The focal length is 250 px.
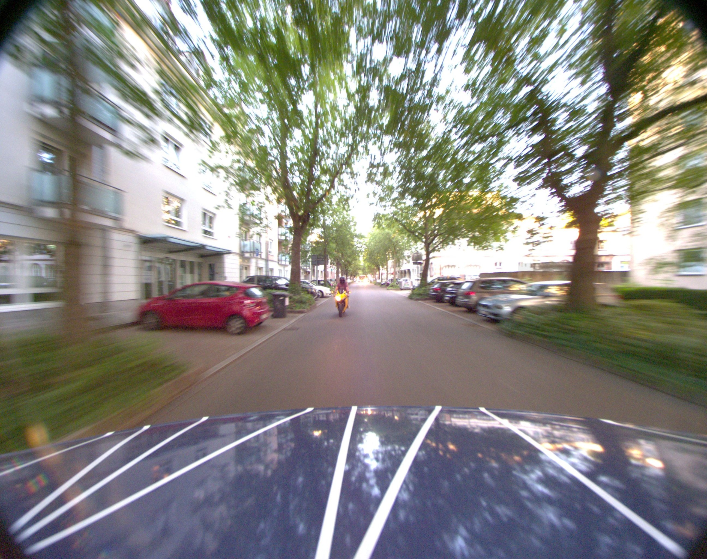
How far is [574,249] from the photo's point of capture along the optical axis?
220 inches

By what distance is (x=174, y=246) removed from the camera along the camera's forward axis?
478 inches

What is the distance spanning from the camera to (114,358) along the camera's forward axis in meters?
3.31

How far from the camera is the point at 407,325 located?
883cm

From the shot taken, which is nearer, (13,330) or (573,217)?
(573,217)

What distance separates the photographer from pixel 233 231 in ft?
59.6

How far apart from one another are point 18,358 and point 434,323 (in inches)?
377

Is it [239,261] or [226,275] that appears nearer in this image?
[226,275]

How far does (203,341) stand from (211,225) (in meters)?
11.7

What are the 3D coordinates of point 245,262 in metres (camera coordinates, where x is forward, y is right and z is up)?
(19.87, -8.78, 1.55)

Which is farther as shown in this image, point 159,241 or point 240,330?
point 159,241

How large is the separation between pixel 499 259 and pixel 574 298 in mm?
33107

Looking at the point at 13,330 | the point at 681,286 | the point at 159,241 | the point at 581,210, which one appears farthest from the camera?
the point at 681,286

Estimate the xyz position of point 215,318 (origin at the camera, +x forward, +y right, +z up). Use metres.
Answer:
(6.94, -3.89, -1.02)

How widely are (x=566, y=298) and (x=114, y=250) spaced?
14.5m

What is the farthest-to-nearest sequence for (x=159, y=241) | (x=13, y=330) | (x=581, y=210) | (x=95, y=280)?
(x=159, y=241)
(x=95, y=280)
(x=13, y=330)
(x=581, y=210)

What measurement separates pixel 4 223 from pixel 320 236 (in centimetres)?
1760

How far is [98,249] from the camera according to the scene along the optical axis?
343 inches

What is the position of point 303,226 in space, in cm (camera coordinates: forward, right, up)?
(1317, -275, 297)

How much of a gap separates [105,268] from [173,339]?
486 cm

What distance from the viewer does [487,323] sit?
30.8ft

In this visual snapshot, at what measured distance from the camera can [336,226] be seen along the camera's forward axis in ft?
86.1

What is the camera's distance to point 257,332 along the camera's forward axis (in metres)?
8.17
